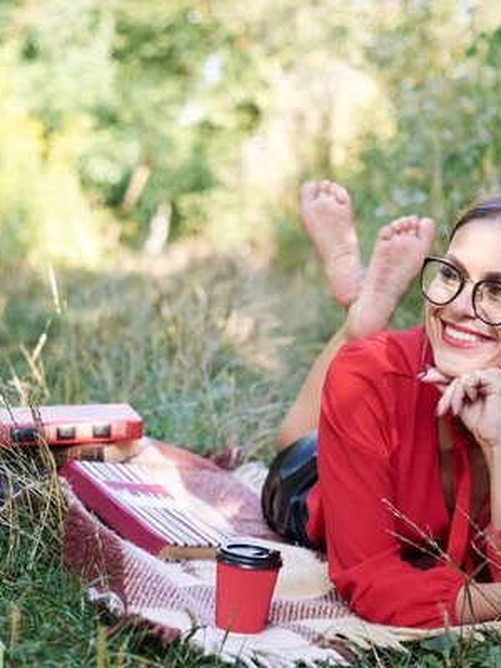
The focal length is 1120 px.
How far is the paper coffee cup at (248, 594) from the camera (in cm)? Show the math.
Endpoints: (247, 543), (247, 635)
True size ≈ 19.5 cm
Size in the image = 635 - 543 = 92 px
Depth = focal length · true size / size in the image = 1120 · 19.5 / 92 = 237.4 cm
